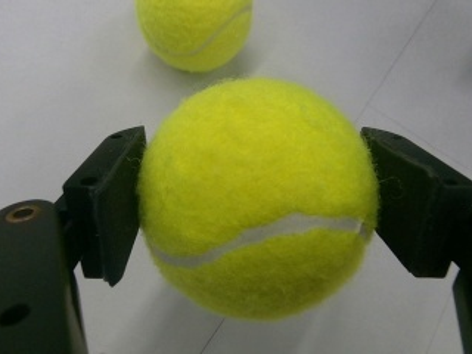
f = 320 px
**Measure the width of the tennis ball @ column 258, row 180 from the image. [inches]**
The physical width of the tennis ball @ column 258, row 180 comes out to 2.6 inches.

